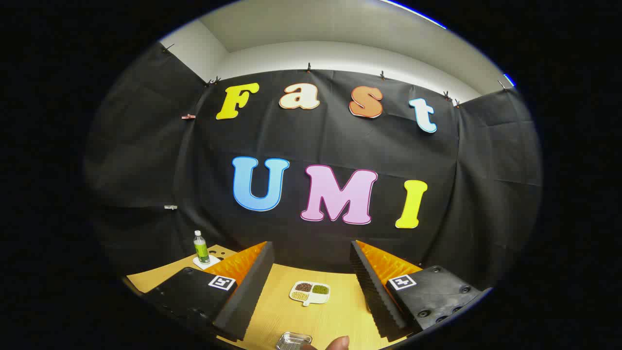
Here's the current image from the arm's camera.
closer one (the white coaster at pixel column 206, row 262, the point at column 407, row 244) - The white coaster at pixel column 206, row 262.
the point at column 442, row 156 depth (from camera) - 0.728 m.
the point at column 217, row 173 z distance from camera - 0.819 m.
